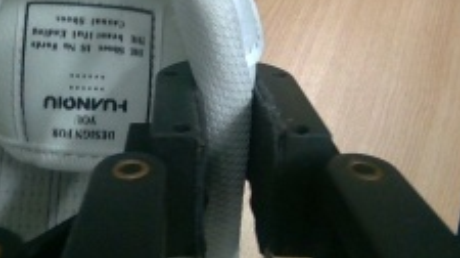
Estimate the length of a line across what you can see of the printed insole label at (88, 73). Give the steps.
Actual span ≈ 4.0 cm
Edges: (84, 152), (92, 5)
Apparent span = sqrt((92 - 84)^2 + (152 - 5)^2) = 147 px
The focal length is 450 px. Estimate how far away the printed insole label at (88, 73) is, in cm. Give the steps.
Depth = focal length * actual span / apparent span = 450 * 4.0 / 147 = 12.2 cm
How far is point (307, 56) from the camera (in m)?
0.20
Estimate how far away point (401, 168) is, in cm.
19.4
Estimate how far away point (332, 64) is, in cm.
20.4
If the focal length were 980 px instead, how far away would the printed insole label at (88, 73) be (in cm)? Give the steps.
Depth = focal length * actual span / apparent span = 980 * 4.0 / 147 = 26.7 cm
